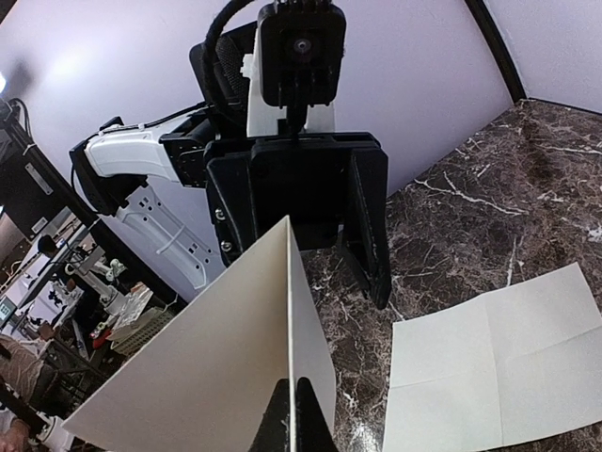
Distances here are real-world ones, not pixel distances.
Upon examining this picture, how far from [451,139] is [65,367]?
3.625 meters

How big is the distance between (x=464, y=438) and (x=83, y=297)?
357.9cm

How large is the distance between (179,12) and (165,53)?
0.088 m

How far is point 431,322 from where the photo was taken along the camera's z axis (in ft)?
1.218

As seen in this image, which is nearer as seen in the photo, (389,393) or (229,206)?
(229,206)

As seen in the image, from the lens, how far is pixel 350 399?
1.180 feet

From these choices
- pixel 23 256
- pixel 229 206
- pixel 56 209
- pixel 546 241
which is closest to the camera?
pixel 229 206

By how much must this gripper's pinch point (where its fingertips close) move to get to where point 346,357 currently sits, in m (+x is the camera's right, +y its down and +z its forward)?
(0.075, 0.129, 0.325)

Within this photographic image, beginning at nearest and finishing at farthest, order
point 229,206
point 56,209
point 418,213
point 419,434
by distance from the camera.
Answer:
point 229,206 → point 419,434 → point 418,213 → point 56,209

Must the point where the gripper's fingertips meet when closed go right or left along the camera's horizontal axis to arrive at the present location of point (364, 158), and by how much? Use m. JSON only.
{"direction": "right", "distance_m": 0.037}

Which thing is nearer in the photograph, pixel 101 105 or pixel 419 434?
pixel 419 434

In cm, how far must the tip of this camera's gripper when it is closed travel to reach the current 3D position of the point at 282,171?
11.3

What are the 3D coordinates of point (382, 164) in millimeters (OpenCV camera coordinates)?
(46, -32, 160)

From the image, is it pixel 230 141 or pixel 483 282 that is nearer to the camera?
pixel 230 141

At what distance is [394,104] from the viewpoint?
0.623m

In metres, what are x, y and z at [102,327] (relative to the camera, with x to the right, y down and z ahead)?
(-1.673, 0.886, 2.422)

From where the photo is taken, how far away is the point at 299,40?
0.123 metres

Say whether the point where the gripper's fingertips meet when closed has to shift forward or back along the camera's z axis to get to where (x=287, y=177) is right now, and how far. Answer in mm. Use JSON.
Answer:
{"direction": "forward", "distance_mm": 81}

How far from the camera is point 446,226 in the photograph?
48.2 centimetres

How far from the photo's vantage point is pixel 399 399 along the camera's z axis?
317 mm

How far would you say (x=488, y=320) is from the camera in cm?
31.5

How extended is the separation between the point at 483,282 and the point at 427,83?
0.457 meters

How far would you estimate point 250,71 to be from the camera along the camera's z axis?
0.202 m

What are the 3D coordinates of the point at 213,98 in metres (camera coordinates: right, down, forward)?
(-0.063, -0.103, 0.240)

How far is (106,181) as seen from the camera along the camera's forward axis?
410mm

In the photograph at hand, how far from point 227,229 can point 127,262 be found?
2.172ft

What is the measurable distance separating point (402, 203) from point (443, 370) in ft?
1.208
